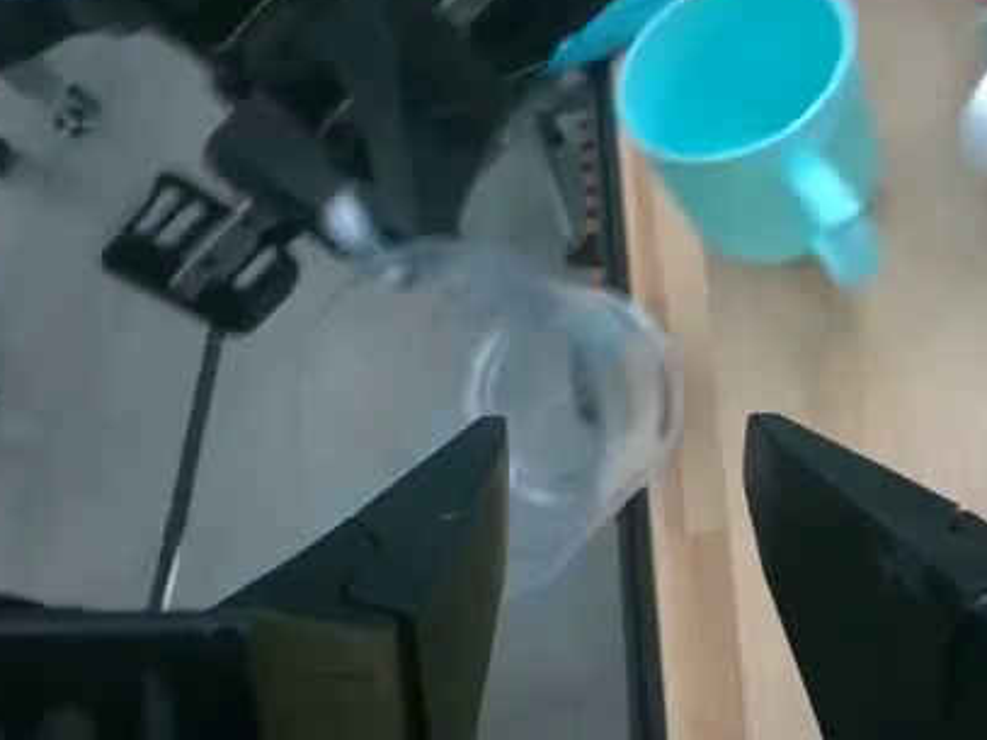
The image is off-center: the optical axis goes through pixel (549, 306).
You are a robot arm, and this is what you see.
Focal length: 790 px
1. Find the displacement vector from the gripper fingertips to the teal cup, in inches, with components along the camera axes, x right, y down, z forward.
(2.7, -3.8, 8.3)
